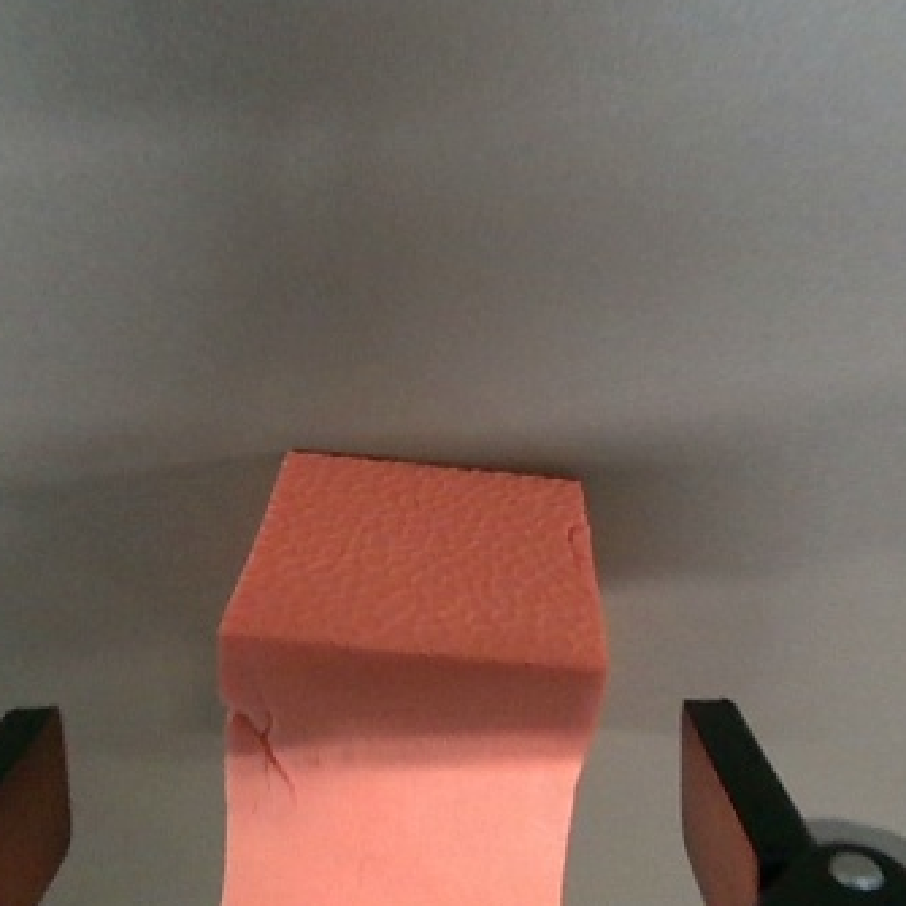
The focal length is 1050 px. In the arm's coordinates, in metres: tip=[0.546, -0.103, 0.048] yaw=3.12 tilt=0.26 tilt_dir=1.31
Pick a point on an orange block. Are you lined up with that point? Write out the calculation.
Orange block: at (412, 623)
Where the gripper would land: (376, 723)
Gap right in the picture: about 0.006 m
Gap up in the picture: about 0.015 m
Picture right, in the arm's axes = (cos(yaw), sin(yaw)) = (cos(3.12), sin(3.12)) = (-1.000, 0.022)
Picture up, in the arm's axes = (-sin(yaw), cos(yaw)) = (-0.022, -1.000)
Move = gap right * picture right + gap up * picture up = 0.006 * (-1.000, 0.022) + 0.015 * (-0.022, -1.000) = (-0.006, -0.015) m
Target = tip + move = (0.546, -0.103) + (-0.006, -0.015) = (0.540, -0.118) m
Length of the move = sqrt((-0.006)^2 + (-0.015)^2) = 0.016 m
Lined up (within 0.02 m)? 0.016 < 0.02, so yes
